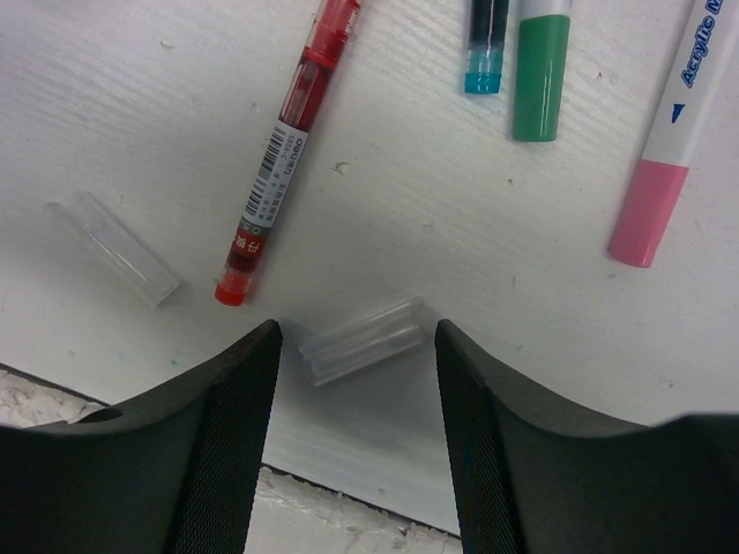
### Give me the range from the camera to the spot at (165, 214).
13.9 cm

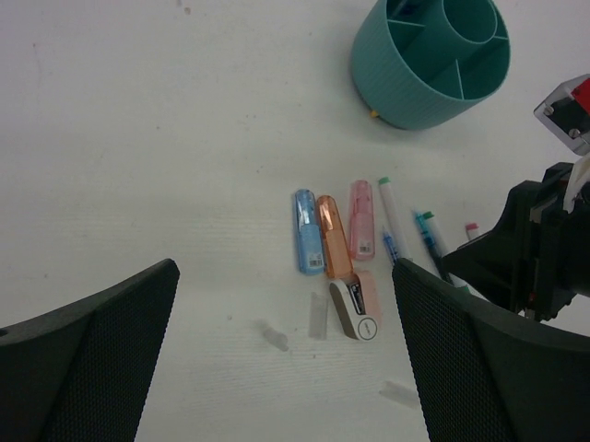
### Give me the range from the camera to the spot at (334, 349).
35.6 cm

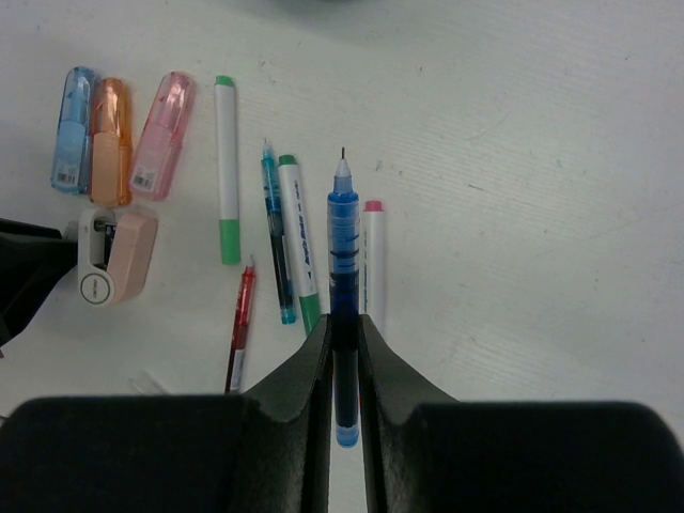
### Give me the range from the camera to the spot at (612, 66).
25.1 cm

